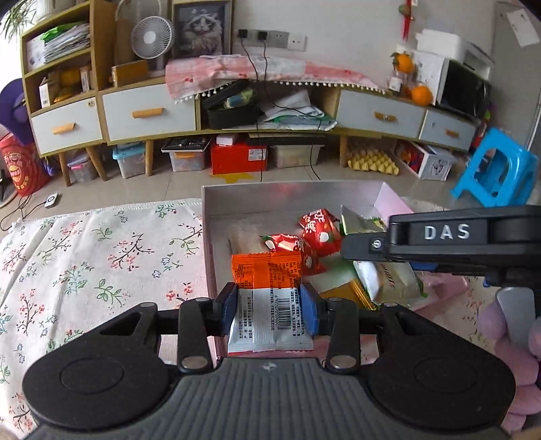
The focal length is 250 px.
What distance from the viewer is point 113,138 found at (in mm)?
797

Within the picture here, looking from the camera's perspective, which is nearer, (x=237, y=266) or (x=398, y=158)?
(x=237, y=266)

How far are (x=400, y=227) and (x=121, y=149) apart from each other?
3.538ft

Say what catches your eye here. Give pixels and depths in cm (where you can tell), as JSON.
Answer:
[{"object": "blue stool", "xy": [497, 173]}, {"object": "pink box", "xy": [210, 244]}, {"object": "green-white packet", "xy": [389, 278], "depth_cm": 19.4}, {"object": "long cabinet", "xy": [149, 112], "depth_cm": 76.0}, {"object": "flowered cloth", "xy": [85, 264], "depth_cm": 22.7}, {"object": "pink plush toy", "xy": [514, 355]}]

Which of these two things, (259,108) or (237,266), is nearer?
(237,266)

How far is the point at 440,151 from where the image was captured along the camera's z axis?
3.492 ft

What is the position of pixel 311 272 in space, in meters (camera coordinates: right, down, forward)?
(0.040, 0.039, 0.227)

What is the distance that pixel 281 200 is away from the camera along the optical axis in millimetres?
308

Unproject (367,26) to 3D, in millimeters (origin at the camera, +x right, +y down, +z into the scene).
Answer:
(485, -992, 849)

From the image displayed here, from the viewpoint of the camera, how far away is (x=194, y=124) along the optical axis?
844mm

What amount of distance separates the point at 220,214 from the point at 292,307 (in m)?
0.18

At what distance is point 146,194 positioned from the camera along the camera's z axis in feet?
2.89

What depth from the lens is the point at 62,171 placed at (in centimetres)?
84.2

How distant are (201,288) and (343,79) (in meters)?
0.94

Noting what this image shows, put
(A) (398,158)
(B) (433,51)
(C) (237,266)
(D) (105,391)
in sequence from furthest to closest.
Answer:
(A) (398,158) → (B) (433,51) → (C) (237,266) → (D) (105,391)

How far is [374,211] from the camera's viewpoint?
0.34m

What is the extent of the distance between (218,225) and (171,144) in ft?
2.51

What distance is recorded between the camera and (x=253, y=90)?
2.596 feet
